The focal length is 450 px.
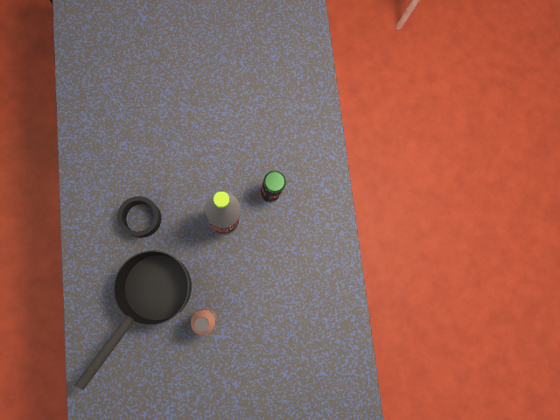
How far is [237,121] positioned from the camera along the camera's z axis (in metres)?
1.208

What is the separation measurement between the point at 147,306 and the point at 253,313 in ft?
0.857

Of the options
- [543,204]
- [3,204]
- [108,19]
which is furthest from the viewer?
[543,204]

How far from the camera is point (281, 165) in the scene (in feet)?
3.938

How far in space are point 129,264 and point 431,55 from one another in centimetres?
173.7

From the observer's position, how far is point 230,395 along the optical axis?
3.581 feet

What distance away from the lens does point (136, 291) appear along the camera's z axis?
1.104m

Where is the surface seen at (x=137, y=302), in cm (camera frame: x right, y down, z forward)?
(-34.9, 22.7, 110.1)

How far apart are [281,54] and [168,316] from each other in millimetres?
765

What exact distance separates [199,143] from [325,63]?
422mm

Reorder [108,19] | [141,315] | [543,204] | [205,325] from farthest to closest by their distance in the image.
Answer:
[543,204]
[108,19]
[141,315]
[205,325]

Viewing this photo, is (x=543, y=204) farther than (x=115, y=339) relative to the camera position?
Yes

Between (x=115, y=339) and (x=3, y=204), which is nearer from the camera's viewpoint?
(x=115, y=339)

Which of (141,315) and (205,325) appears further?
(141,315)

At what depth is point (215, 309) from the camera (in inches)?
44.14

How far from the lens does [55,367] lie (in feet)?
5.671

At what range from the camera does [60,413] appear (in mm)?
1704

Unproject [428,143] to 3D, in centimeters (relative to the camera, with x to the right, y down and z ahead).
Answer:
(67.8, -30.6, 204.7)

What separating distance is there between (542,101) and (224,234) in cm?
182.4

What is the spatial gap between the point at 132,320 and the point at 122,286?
0.107m

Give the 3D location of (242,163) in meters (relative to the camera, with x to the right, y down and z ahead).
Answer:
(-0.099, -0.124, 1.190)

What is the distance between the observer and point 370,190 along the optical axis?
198.1 cm

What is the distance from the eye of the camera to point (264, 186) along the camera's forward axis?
1.055m
